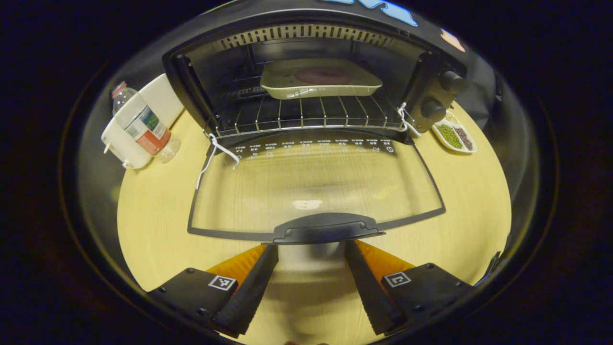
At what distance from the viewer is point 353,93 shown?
0.15 m

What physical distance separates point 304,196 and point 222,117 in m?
0.17

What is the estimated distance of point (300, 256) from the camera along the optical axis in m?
0.14

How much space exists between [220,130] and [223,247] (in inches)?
6.77

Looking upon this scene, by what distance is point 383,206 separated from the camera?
162 mm

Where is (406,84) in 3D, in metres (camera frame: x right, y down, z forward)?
(0.122, -0.126, 0.126)

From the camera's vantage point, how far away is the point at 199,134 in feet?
0.81

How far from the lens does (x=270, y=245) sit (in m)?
0.13

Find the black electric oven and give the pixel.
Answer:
[433,91]

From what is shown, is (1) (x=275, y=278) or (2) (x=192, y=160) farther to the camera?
(2) (x=192, y=160)

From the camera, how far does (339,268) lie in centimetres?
13.1

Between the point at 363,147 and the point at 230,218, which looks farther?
the point at 363,147

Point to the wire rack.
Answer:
(306,115)

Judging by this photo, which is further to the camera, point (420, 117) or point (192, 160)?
point (192, 160)

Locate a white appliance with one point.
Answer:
[125,143]

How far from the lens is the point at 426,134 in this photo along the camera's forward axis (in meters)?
0.22

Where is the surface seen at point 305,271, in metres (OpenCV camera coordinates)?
(-0.002, 0.115, 0.131)

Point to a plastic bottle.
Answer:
(141, 123)

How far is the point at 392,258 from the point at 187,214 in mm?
253

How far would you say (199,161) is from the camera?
0.21 metres

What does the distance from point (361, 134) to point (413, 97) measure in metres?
0.10
